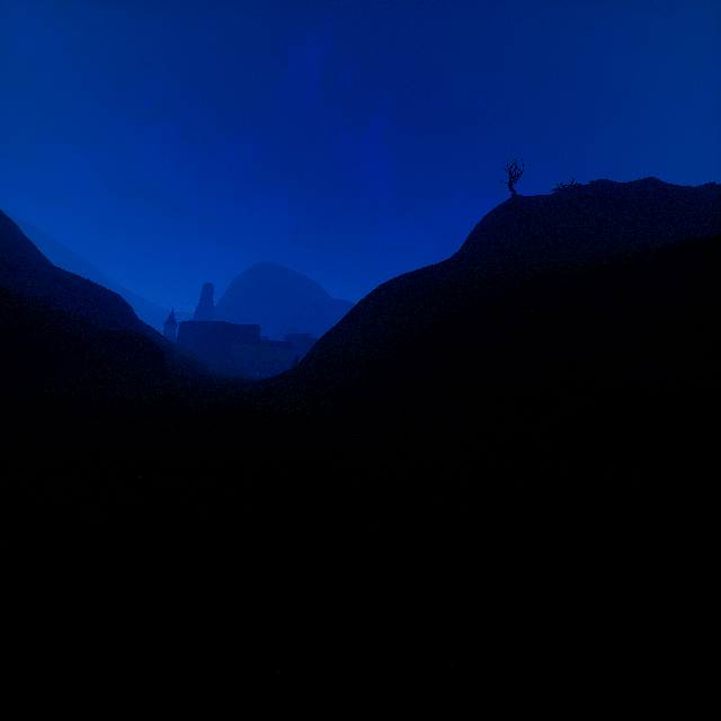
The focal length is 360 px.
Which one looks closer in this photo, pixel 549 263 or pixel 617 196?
pixel 549 263

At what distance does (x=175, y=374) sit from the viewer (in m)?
29.5

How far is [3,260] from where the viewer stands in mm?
35625

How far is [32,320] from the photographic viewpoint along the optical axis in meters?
18.0

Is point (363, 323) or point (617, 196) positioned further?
point (617, 196)

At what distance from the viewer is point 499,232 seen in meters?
33.5

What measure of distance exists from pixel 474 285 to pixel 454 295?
4.24 feet

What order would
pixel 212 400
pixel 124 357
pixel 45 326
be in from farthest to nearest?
pixel 124 357
pixel 45 326
pixel 212 400

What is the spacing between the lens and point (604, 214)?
29.6 metres

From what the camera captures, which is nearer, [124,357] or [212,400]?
[212,400]

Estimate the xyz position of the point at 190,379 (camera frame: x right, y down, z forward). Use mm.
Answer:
(-13962, 1531, 29688)

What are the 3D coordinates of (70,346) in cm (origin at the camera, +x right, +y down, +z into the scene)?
(-1485, -72, 1845)

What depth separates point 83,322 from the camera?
93.4 ft

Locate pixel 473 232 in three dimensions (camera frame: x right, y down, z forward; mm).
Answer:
(11326, -12791, 36062)

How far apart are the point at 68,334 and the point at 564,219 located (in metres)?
36.6

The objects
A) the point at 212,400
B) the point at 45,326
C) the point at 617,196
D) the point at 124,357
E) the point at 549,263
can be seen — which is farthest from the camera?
the point at 617,196

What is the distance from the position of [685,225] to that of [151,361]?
1612 inches

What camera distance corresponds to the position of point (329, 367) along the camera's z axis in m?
24.5

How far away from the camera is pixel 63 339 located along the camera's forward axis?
18500 millimetres

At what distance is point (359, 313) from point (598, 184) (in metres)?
25.0

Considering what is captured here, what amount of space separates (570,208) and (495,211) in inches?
275

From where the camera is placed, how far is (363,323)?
91.4ft

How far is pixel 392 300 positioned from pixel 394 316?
3459mm
